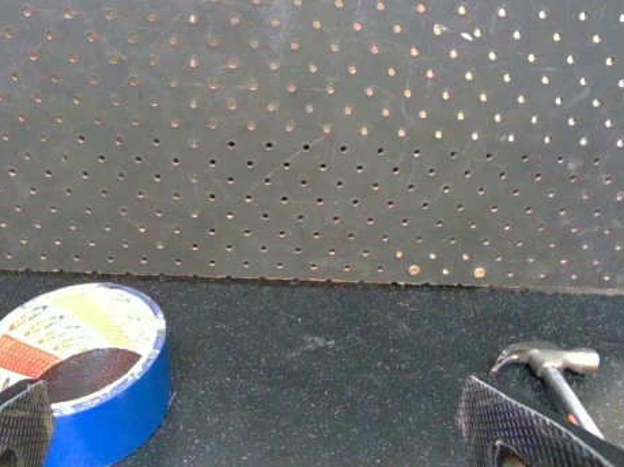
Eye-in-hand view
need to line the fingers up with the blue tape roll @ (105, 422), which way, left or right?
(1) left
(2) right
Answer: (1)
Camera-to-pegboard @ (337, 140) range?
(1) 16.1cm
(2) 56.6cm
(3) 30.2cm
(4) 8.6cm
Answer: (3)
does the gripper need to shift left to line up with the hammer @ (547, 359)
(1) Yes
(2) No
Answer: (2)
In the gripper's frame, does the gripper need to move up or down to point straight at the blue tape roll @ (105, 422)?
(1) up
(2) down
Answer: (2)
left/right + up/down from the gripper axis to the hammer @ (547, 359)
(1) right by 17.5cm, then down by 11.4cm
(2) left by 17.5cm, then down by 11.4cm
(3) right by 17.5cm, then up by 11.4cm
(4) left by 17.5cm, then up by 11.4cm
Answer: (1)
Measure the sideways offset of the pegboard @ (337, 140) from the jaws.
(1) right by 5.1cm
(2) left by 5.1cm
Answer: (1)
